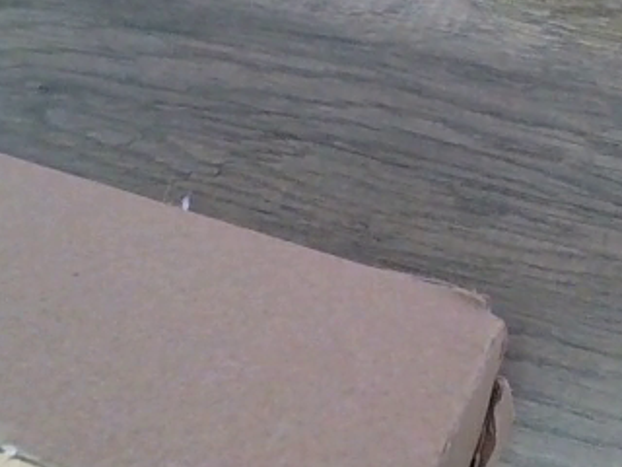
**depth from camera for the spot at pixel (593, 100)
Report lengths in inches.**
12.0 inches, roughly.

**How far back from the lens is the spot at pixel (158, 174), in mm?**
Roughly 346 millimetres from the viewpoint.

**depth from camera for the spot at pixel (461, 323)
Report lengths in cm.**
That's 10.0 centimetres.

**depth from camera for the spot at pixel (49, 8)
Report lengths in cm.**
Approximately 38.5 centimetres.

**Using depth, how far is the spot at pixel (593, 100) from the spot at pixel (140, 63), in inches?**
Straight line: 8.0 inches.

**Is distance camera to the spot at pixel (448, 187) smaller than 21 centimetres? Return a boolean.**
False

